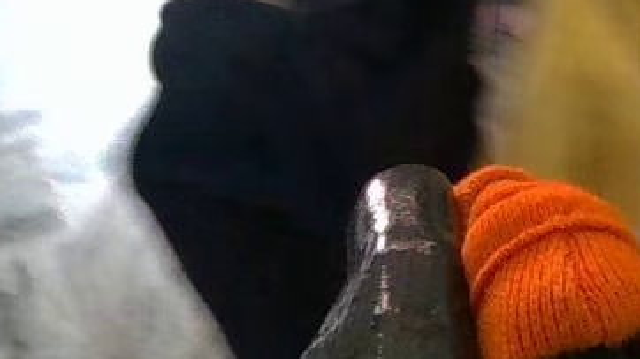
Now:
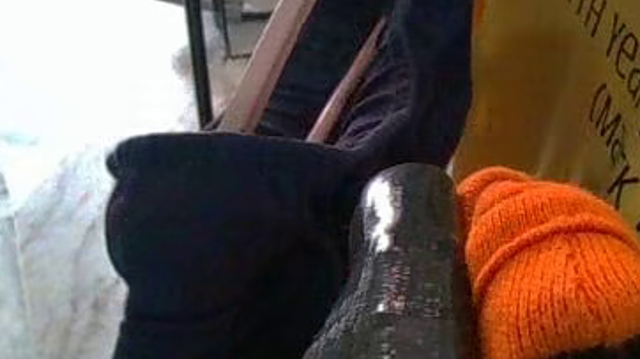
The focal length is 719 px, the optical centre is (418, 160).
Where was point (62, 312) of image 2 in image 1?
[118, 319]
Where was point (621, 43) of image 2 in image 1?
moved
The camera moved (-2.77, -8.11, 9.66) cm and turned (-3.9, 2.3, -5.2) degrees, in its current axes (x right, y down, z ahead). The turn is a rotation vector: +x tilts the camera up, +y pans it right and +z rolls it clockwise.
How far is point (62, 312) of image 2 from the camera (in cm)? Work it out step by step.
Match in image 1: (118, 319)
Lens distortion: small
Without the rotation = (118, 319) rotated by (3.9, -2.3, 5.2) degrees = (76, 242)
Shift in y = 242 - 312 = -70 px
Pixels from centre = 242 - 160 = 82 px
Depth = (focal length * move down - pixels from centre * move ahead) / shift = (719 * (-8.11) - 82 * 9.66) / (-70) = (-5831.09 - 792.12) / (-70) = -6623.21 / (-70) = 94.6 cm
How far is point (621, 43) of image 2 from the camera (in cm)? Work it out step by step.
Match in image 1: it moved, so can't triangulate
Estimated depth ≈ 31.1 cm
